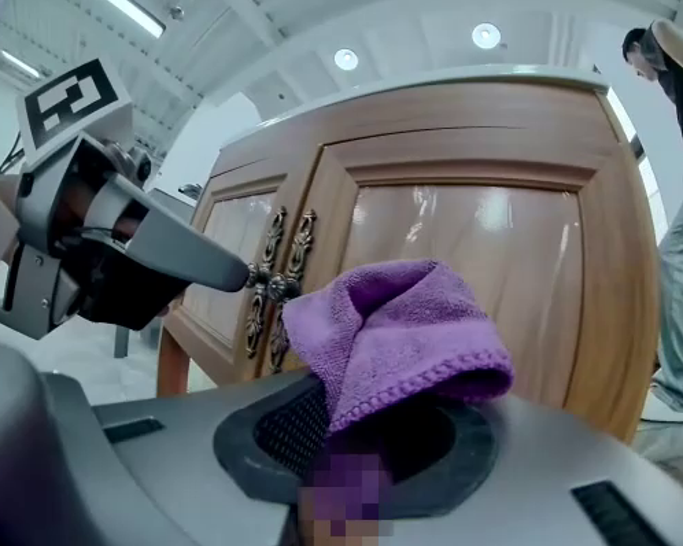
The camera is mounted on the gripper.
1. Does the gap between the lens and point x=380, y=354 exceed 11 cm? Reply YES or NO.
NO.
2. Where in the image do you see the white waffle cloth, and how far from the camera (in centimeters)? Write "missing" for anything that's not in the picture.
missing
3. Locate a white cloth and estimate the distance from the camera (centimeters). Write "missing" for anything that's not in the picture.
missing
